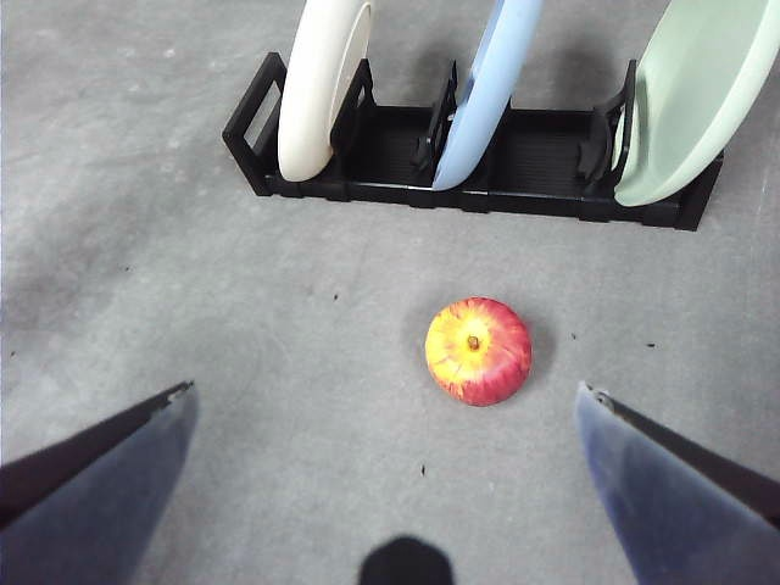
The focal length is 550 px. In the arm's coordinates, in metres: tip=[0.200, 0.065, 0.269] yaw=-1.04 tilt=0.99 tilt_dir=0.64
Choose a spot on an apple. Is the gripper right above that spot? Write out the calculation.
Apple: at (478, 352)
Where the gripper would land: (464, 568)
Offset right in the picture ≈ 0.021 m
Offset up in the picture ≈ 0.116 m
Picture right, in the arm's axes = (cos(yaw), sin(yaw)) = (cos(-1.04), sin(-1.04)) = (0.506, -0.862)
Picture up, in the arm's axes = (-sin(yaw), cos(yaw)) = (0.862, 0.506)
Move = offset right · picture right + offset up · picture up = 0.021 · (0.506, -0.862) + 0.116 · (0.862, 0.506) = (0.111, 0.041) m
Goal = tip + move = (0.200, 0.065) + (0.111, 0.041) = (0.311, 0.106) m
Length of the move = √(0.111² + 0.041²) = 0.118 m
Lined up (within 0.02 m)? 0.118 ≥ 0.02, so no
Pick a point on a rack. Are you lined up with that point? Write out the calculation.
Rack: at (402, 163)
Where the gripper would land: (464, 568)
Offset right in the picture ≈ -0.035 m
Offset up in the picture ≈ 0.350 m
Picture right, in the arm's axes = (cos(yaw), sin(yaw)) = (cos(-1.04), sin(-1.04)) = (0.506, -0.862)
Picture up, in the arm's axes = (-sin(yaw), cos(yaw)) = (0.862, 0.506)
Move = offset right · picture right + offset up · picture up = -0.035 · (0.506, -0.862) + 0.350 · (0.862, 0.506) = (0.284, 0.207) m
Goal = tip + move = (0.200, 0.065) + (0.284, 0.207) = (0.484, 0.272) m
Length of the move = √(0.284² + 0.207²) = 0.351 m
Lined up (within 0.02 m)? 0.351 ≥ 0.02, so no
